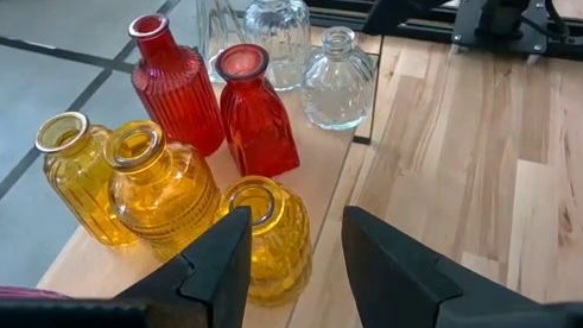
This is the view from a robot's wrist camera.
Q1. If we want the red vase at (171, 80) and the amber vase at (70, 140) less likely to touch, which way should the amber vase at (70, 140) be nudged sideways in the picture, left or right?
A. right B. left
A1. B

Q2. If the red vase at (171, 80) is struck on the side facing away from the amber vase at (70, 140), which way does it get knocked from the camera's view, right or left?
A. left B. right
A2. A

